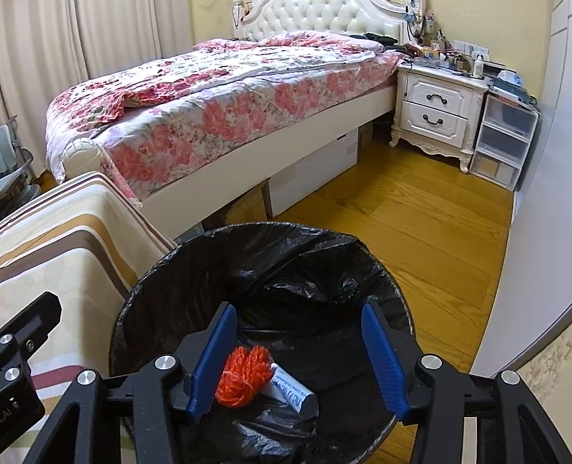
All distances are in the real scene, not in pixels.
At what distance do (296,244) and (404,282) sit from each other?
28.86 inches

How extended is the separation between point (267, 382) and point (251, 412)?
40mm

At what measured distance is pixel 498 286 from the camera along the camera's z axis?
0.795 m

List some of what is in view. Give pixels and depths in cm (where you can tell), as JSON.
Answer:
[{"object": "net", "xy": [244, 377]}, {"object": "bin", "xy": [171, 290], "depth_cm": 28.3}, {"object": "white packet", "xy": [294, 390], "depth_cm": 24.1}]

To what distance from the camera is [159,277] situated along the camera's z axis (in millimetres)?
275

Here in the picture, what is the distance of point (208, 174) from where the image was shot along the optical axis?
0.788m

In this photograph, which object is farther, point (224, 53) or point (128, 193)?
point (224, 53)

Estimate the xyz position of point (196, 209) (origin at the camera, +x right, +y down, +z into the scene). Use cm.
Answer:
(-27.0, -6.8, 81.3)

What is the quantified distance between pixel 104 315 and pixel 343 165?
4.433 feet

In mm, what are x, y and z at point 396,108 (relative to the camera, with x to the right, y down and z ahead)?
(659, -752, 1485)

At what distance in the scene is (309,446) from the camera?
0.197 metres

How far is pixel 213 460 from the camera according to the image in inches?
6.71

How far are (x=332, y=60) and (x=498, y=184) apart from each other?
3.877 feet

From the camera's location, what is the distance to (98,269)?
219mm

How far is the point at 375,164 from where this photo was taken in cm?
149.3

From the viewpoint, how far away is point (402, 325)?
20.5 cm

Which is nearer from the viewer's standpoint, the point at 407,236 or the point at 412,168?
the point at 407,236

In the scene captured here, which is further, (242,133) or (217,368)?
(242,133)
